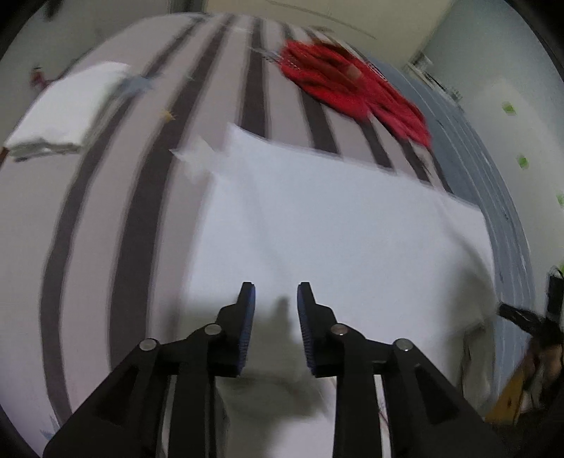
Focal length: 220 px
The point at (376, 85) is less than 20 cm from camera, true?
no

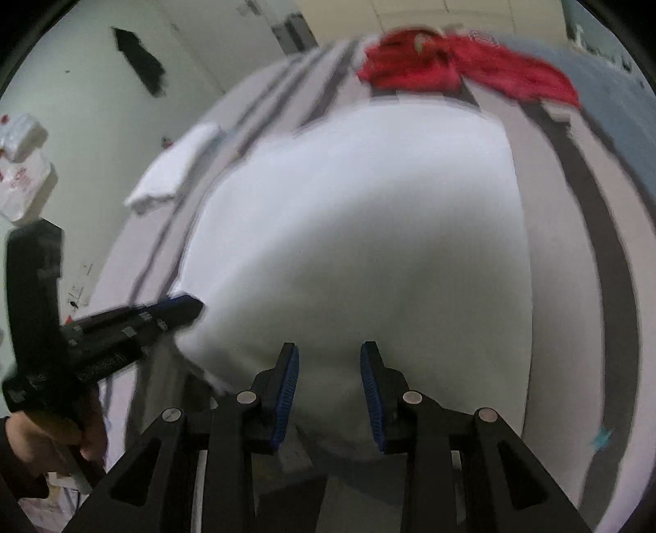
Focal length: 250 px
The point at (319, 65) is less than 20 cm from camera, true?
no

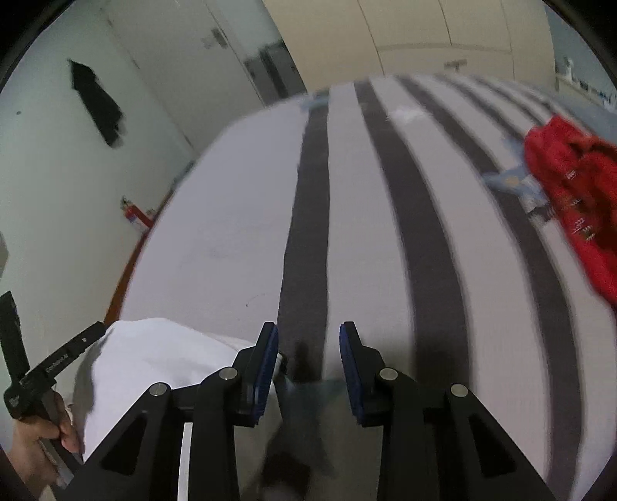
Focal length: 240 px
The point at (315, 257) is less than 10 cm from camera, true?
no

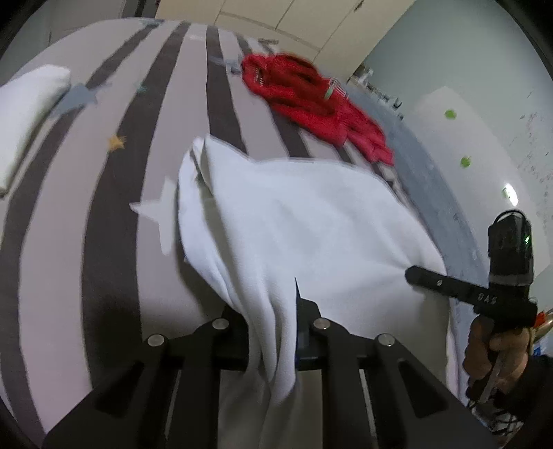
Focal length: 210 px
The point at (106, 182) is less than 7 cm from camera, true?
no

